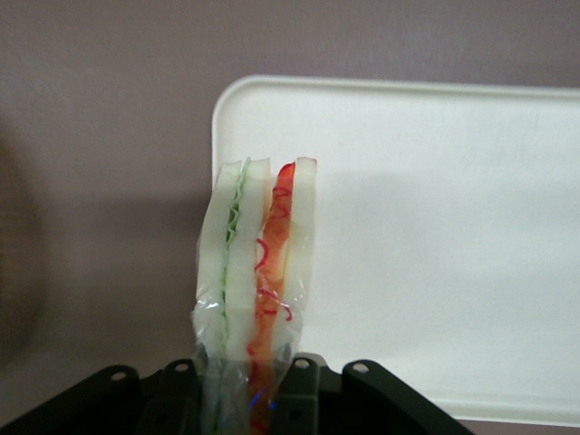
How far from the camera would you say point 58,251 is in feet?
0.96

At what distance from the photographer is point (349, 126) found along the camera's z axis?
261mm

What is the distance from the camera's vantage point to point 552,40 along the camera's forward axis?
0.24m

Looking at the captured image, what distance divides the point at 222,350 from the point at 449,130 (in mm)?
225

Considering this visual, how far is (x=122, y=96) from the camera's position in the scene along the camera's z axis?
26.3 centimetres

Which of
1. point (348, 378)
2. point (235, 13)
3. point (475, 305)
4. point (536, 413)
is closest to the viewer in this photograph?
point (348, 378)

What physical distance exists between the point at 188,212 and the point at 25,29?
0.572 feet

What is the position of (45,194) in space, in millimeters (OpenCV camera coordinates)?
(-199, -22, 282)

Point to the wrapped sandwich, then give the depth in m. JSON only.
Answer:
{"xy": [258, 273], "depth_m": 0.136}

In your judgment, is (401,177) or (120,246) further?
(120,246)

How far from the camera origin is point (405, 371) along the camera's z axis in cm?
30.5

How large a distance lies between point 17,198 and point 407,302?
12.97 inches

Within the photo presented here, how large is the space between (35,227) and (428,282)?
1.069 feet

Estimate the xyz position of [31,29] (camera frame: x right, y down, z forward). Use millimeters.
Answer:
(-190, -140, 255)

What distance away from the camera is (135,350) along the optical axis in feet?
1.02

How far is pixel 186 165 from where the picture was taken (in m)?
0.27

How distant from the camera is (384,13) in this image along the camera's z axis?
0.24 meters

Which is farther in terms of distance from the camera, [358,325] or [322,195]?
[358,325]
